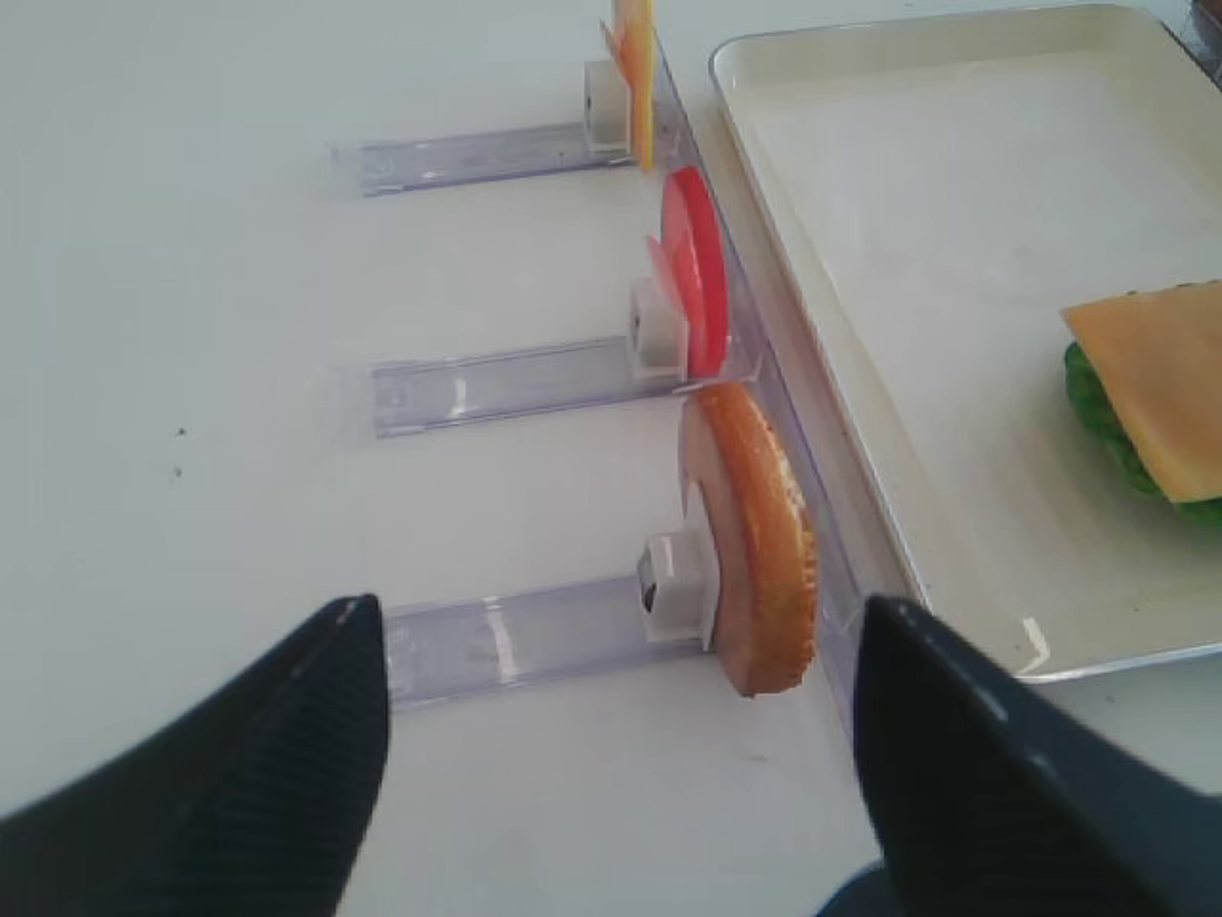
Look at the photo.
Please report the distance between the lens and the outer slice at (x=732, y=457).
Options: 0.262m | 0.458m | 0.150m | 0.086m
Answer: 0.262m
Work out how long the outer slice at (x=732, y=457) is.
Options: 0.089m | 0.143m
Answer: 0.089m
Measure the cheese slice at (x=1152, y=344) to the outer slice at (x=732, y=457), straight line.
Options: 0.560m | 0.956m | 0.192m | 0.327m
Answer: 0.192m
